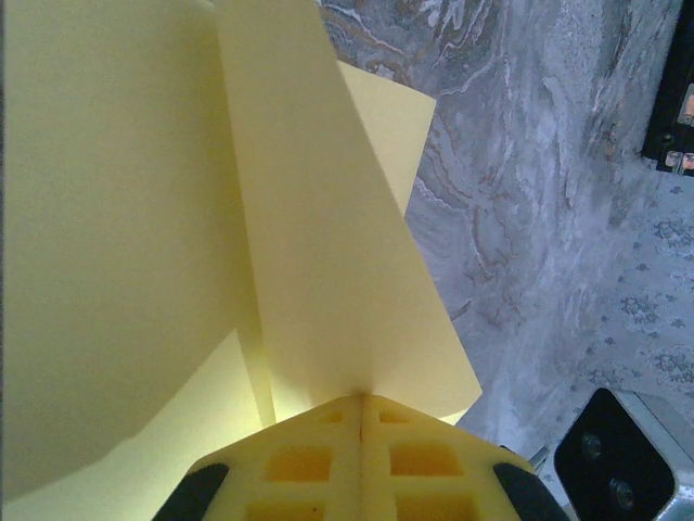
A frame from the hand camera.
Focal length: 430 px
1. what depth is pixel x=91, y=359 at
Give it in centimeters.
approx. 7.4 centimeters
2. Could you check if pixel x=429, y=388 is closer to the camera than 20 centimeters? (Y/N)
Y
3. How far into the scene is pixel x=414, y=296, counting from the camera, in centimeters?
approx. 9.3 centimeters
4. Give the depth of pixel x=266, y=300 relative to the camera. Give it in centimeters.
approx. 9.4 centimeters
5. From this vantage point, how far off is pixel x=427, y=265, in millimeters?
approx. 154 millimeters
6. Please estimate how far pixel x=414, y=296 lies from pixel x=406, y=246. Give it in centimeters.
approx. 1.2 centimeters
